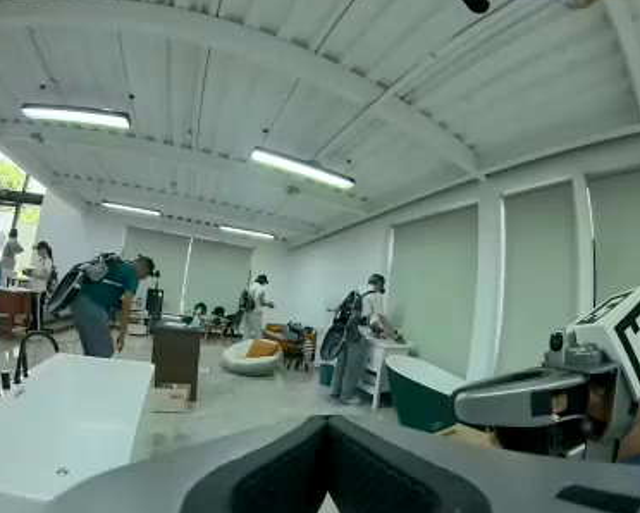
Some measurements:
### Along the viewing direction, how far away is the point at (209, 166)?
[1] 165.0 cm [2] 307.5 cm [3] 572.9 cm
2

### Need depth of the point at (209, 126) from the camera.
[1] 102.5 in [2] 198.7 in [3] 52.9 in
1

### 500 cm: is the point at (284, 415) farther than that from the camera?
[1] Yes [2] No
2

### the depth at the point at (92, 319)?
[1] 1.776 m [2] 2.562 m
1

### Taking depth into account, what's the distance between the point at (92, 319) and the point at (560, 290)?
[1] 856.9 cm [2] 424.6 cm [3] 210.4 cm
2

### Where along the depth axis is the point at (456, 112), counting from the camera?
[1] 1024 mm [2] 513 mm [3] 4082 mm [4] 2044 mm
4

